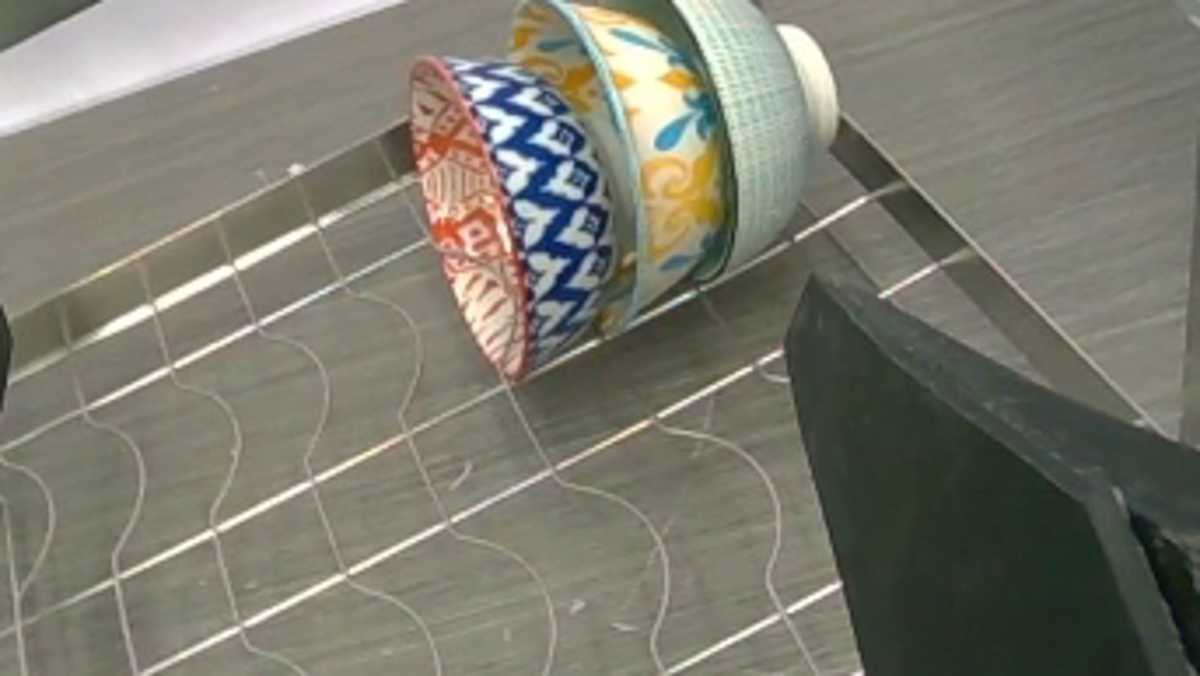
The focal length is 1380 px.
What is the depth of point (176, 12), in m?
0.770
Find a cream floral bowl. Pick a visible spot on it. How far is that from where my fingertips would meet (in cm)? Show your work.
Where the fingertips would meet: at (391, 315), depth ≈ 14.9 cm
Cream floral bowl: at (645, 106), depth ≈ 43.1 cm
Forward = object depth - fingertip depth = 43.1 - 14.9 = 28.2 cm
Right of the fingertips ≈ 7.5 cm
Down from the fingertips ≈ -3.1 cm
Distance = √(forward² + right² + down²) = √(28.2² + 7.5² + (-3.1)²) = 29.3 cm
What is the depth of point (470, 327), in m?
0.562
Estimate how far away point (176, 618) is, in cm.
50.9
